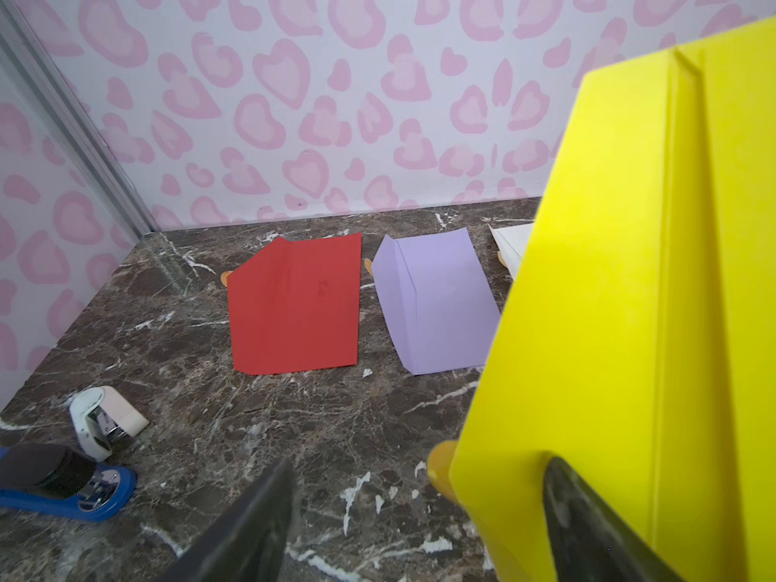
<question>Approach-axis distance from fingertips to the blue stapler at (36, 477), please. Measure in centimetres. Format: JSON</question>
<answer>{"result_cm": 8.2}</answer>
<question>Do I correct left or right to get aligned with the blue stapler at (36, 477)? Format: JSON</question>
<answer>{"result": "left"}</answer>
